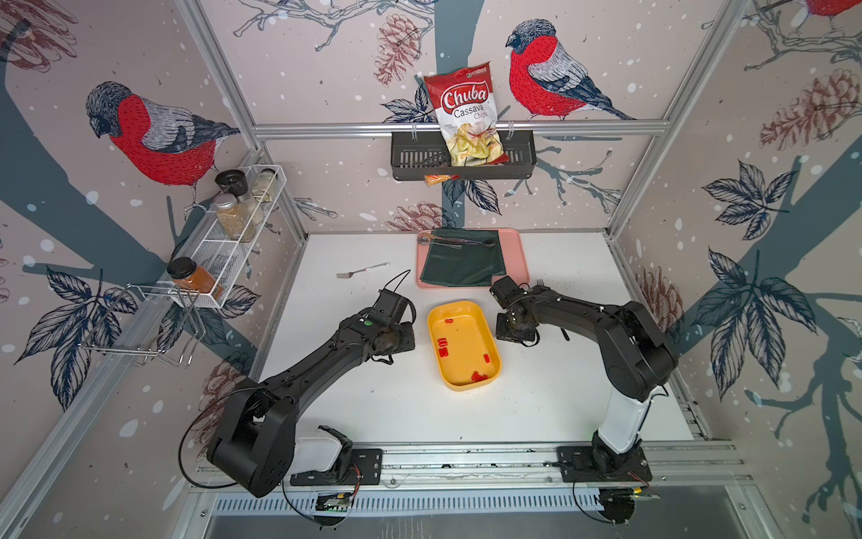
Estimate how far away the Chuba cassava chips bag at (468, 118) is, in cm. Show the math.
Edges: (440, 124), (497, 111)
Physical size ≈ 16.0 cm
Apparent size = √((497 - 440)² + (124 - 111)²) = 58 px
Focal length ≈ 330 px
Depth = focal length · physical size / apparent size = 330 · 16.0 / 58 = 91.0 cm
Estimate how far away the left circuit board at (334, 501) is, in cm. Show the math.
Edges: (315, 501), (352, 501)
Physical size ≈ 8.5 cm
Apparent size = 352 - 315 = 37 px
Depth = focal length · physical size / apparent size = 330 · 8.5 / 37 = 75.8 cm
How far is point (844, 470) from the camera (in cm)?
56.4
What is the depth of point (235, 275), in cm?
72.2
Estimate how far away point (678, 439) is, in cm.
80.0
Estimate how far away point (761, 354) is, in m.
0.70
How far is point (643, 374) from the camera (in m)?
0.49
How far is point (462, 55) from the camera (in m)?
0.84
